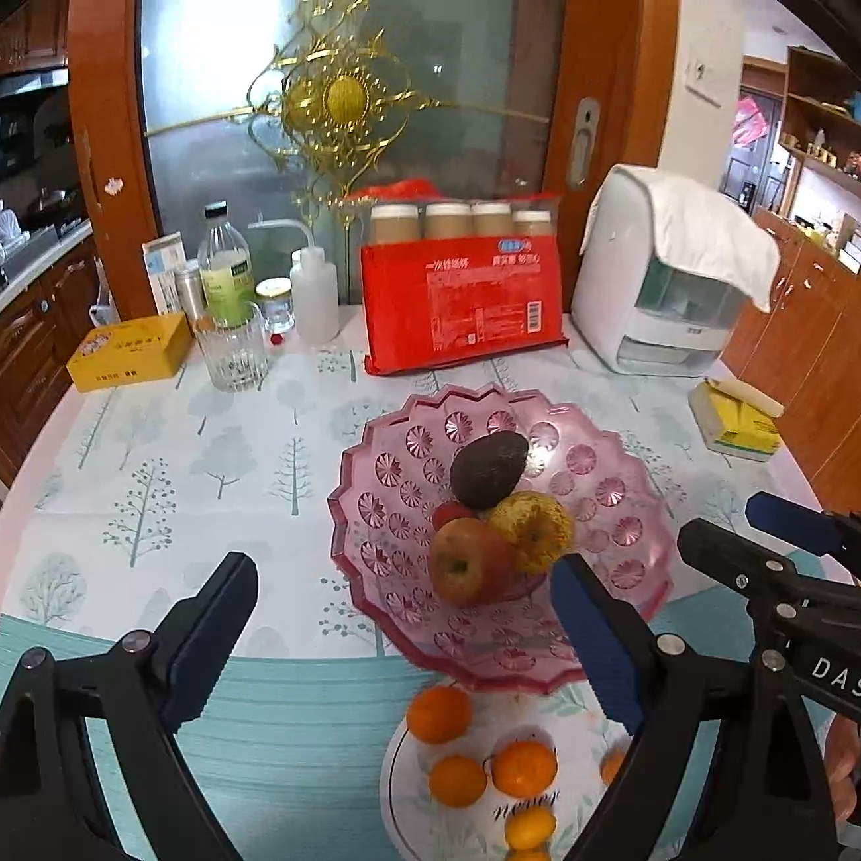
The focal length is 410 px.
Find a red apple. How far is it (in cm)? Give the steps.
Pixel: (473, 560)
Edge pixels: (429, 570), (515, 552)
Span in pixels = √((515 - 429)² + (570 - 552)²) = 88 px
True span ≈ 6.3 cm
Distance = focal length × true span / span in pixels = 410 × 6.3 / 88 = 29.4 cm
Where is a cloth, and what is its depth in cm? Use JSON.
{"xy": [705, 234], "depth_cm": 34.2}
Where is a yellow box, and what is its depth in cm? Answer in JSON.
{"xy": [149, 348], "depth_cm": 45.3}
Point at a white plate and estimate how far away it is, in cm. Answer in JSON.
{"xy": [568, 718], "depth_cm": 24.1}
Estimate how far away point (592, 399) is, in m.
0.486
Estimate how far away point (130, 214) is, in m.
0.449
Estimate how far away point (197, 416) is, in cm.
43.7
